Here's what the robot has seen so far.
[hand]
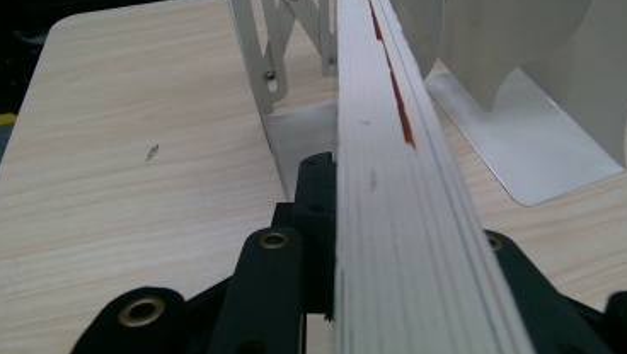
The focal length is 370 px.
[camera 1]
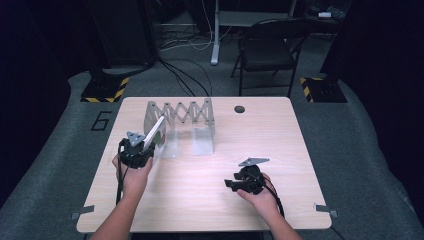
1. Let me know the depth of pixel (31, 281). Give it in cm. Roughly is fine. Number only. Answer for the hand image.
22
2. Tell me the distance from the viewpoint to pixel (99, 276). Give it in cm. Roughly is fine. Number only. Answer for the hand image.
22
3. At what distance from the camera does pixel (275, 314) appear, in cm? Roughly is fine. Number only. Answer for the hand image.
6
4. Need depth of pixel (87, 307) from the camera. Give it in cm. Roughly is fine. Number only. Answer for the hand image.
21
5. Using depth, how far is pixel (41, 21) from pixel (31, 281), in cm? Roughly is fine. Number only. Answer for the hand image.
126
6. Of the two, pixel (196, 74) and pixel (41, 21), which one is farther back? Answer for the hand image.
pixel (41, 21)
